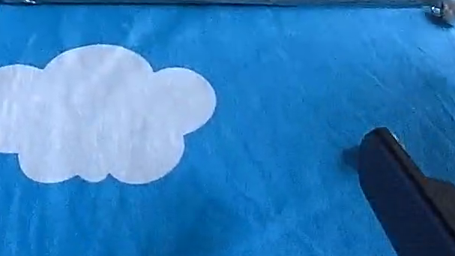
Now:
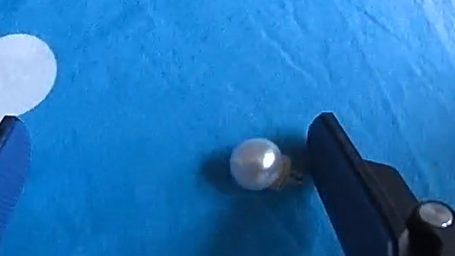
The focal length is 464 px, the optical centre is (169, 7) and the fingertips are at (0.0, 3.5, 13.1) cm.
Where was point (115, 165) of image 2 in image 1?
[280, 162]
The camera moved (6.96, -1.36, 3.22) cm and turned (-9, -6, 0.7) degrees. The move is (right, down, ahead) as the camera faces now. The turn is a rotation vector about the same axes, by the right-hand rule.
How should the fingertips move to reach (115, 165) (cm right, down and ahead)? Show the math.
Match in image 1: (280, 162)
Lens distortion: significant, but it mostly cancels in the depth
Corrected for the turn = (280, 162) rotated by (9, 6, -0.7) degrees = (329, 86)
Disparity in x = 329 − 115 = 214 px
Pixels from centre = 329 − 169 = 160 px
Depth = (focal length × move right − pixels from centre × move ahead) ÷ disparity = (464 × 6.96 − 160 × 3.22) ÷ 214 = (3229.44 − 515.2) ÷ 214 = 2714.24 ÷ 214 = 12.7 cm
Right of the camera ≈ -1.6 cm
Down from the camera ≈ 4.5 cm
Offset = (right, down, depth) − fingertips = (-1.6, 4.5, 12.7) − (0.0, 3.5, 13.1) = (-1.6, 1.0, -0.4) cm
Between the fingers? yes
